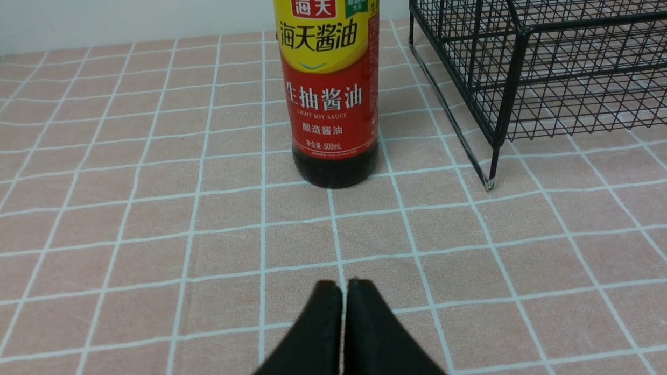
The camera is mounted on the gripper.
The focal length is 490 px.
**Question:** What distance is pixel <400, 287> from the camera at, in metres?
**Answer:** About 0.309 metres from the camera.

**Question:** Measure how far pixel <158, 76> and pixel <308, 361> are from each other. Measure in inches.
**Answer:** The distance is about 20.0 inches.

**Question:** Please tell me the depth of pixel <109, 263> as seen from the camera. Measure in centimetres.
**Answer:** It's roughly 33.4 centimetres from the lens.

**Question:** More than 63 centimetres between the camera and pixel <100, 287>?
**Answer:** no

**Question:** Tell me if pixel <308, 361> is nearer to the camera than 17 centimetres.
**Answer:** yes

